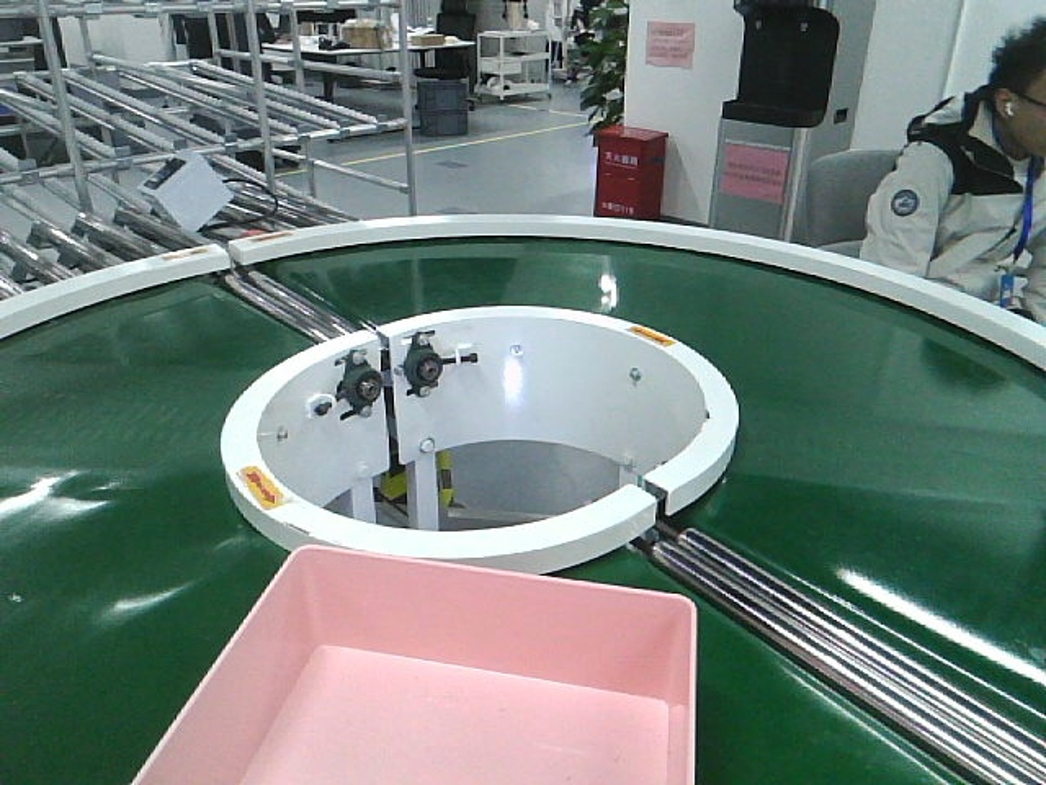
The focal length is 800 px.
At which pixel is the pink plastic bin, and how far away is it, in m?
(337, 651), 0.690 m
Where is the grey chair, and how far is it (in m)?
(840, 183), 2.229 m
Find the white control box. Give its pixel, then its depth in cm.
(187, 185), 192.2 cm
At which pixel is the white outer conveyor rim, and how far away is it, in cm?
(1010, 326), 123.2 cm
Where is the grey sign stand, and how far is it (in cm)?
(762, 165), 331.4 cm
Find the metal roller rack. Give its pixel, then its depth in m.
(263, 94), 2.350 m
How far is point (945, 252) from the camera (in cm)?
187.7
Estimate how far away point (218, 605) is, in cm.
74.9
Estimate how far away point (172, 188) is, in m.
1.890
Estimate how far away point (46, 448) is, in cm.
98.4
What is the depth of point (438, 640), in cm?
66.7
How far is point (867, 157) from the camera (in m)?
2.257
